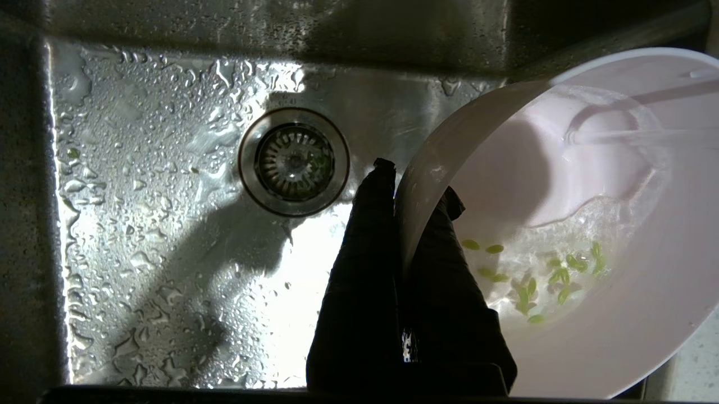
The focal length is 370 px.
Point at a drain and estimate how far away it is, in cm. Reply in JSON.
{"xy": [293, 150], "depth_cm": 41.5}
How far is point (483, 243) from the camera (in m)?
0.179
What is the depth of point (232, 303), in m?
0.425
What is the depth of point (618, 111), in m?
0.150
